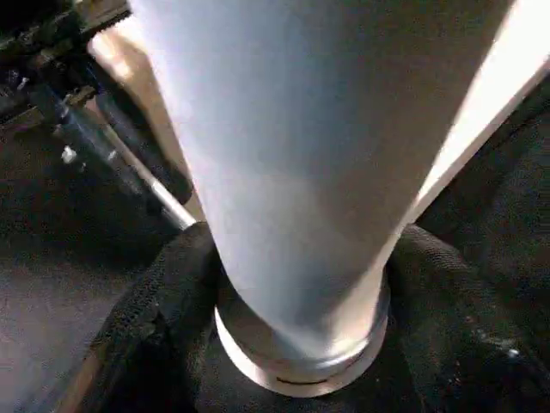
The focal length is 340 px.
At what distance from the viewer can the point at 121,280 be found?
17.0cm

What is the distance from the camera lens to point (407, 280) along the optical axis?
0.273 feet

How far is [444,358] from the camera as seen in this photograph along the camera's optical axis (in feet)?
0.23

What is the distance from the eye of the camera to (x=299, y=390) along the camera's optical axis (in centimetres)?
9.8

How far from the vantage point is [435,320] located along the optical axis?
0.242 ft

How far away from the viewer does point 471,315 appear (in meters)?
0.07

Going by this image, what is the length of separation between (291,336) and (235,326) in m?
0.02

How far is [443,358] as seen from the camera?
7.0cm

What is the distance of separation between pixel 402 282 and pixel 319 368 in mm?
35

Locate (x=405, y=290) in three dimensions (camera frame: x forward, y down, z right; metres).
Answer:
(0.083, 0.020, 0.032)

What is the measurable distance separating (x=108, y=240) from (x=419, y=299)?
16.3cm

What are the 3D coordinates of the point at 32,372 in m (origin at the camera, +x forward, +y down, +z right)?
(0.145, 0.071, -0.105)

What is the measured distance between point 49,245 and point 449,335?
194 mm

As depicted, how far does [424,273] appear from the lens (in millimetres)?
80
